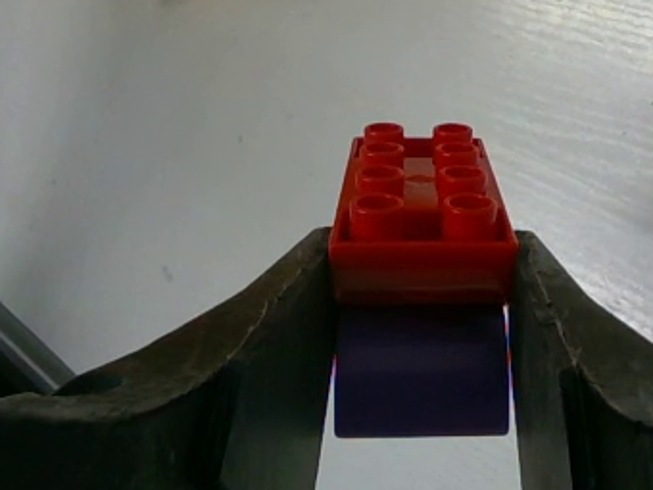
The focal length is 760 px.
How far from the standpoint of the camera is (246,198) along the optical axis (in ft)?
1.197

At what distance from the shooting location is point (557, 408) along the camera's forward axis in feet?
0.236

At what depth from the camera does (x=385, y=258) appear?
128 millimetres

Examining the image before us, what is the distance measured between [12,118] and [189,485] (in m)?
0.488

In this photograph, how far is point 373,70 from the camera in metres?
0.312

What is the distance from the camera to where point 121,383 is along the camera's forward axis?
0.082 metres

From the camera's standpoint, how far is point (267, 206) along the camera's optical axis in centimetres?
35.5

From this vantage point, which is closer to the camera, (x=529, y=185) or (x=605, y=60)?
(x=605, y=60)

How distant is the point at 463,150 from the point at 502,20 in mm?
131

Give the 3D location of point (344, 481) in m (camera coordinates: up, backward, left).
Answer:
(-0.097, -0.327, -0.009)

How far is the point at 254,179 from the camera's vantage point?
0.361 m

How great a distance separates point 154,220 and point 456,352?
30.3 centimetres

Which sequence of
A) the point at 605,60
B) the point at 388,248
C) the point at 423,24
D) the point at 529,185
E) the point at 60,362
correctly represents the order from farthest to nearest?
1. the point at 60,362
2. the point at 423,24
3. the point at 529,185
4. the point at 605,60
5. the point at 388,248

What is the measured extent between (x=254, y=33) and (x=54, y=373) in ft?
0.764

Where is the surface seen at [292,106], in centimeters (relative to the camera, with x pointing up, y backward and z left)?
(6.3, -34.4, 1.5)

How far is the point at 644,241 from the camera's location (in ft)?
0.777

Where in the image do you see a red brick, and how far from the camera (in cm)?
(423, 208), 13.7 cm
